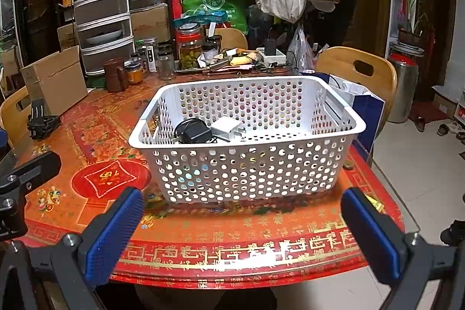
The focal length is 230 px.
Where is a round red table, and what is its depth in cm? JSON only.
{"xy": [245, 239], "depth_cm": 28.4}
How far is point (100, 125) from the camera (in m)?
0.569
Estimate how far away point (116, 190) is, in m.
0.362
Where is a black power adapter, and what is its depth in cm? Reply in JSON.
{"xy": [192, 131], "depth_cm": 39.7}
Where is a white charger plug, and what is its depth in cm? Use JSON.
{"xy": [228, 128], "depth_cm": 40.4}
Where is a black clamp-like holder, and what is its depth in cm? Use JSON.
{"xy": [40, 121], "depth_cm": 49.6}
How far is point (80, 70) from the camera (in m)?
0.711
